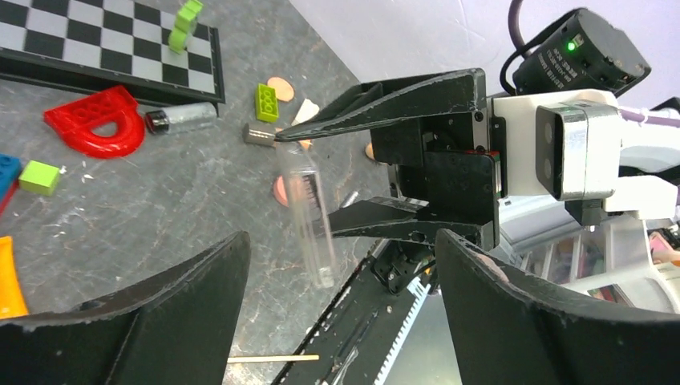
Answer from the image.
fingertips to the lime-green cube located at 38,178 (inches) ... 15.0
